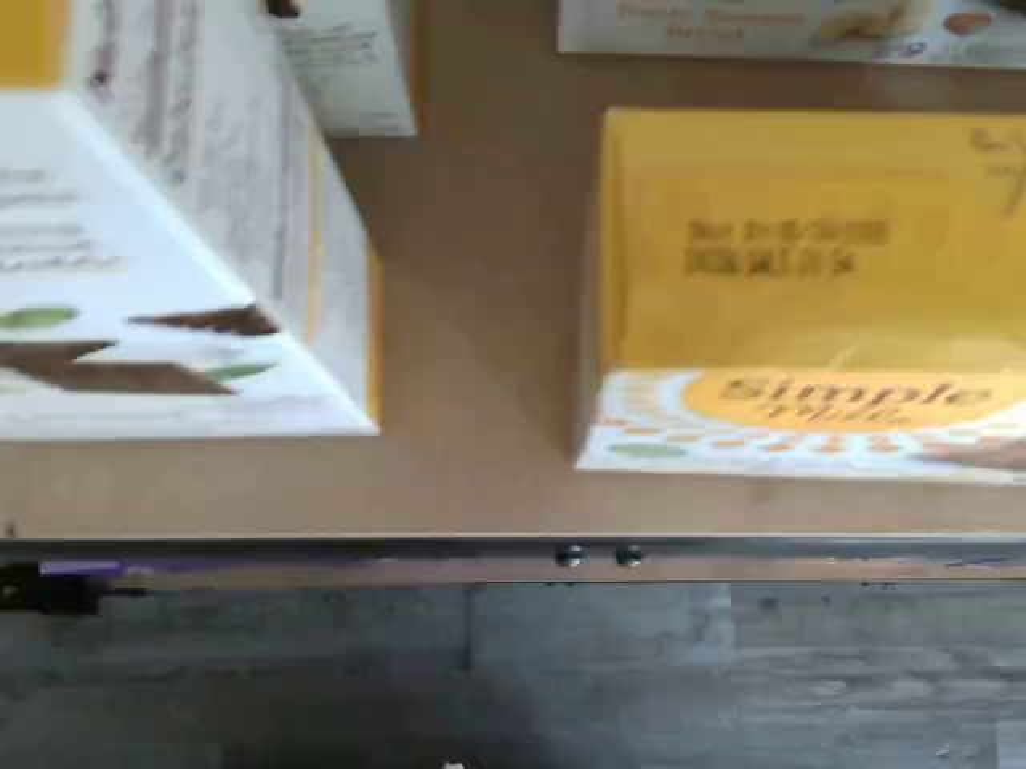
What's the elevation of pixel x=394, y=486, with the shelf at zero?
Approximately 0.0 in
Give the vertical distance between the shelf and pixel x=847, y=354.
Approximately 5.3 in
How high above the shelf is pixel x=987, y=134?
Approximately 5.3 in
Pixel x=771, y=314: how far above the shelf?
Approximately 5.4 in
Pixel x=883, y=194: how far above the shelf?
Approximately 5.3 in
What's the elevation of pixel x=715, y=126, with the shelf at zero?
Approximately 5.3 in
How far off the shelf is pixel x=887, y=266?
Approximately 5.3 in
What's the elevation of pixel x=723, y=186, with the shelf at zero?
Approximately 5.4 in
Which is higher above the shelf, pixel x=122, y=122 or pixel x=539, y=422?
Pixel x=122, y=122
